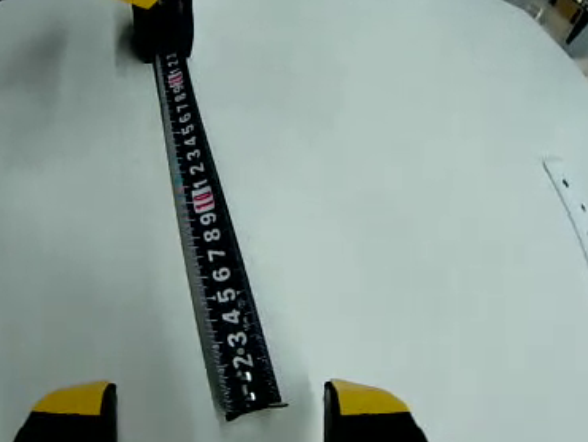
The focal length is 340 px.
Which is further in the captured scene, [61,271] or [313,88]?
[313,88]

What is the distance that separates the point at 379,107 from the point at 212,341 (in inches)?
7.88

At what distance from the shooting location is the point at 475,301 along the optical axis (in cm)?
18.4

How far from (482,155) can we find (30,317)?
1.084 ft

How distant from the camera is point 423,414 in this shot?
0.484 feet

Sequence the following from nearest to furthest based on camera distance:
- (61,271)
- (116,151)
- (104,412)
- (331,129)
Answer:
(104,412) < (61,271) < (116,151) < (331,129)

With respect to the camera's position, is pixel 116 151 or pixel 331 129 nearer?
pixel 116 151

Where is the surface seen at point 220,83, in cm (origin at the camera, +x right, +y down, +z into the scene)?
(-4.9, -9.8, 22.0)

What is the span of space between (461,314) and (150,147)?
211 millimetres

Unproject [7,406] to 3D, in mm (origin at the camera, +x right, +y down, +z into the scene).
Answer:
(-136, 94, 101)

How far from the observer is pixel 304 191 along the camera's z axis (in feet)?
0.627

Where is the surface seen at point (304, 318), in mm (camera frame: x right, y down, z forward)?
(6, 47, 158)

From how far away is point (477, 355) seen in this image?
16.8 centimetres

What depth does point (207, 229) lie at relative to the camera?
15.6 cm

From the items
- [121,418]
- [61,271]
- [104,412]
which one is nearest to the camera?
[104,412]

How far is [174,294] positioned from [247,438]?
77 mm

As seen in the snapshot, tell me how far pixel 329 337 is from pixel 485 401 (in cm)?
11.2

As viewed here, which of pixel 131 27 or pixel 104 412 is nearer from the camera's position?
pixel 104 412

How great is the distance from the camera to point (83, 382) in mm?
120

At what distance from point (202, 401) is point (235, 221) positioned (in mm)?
92

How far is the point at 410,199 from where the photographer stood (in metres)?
0.206

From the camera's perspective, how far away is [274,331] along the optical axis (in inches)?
5.99

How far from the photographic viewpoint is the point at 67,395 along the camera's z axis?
0.240ft
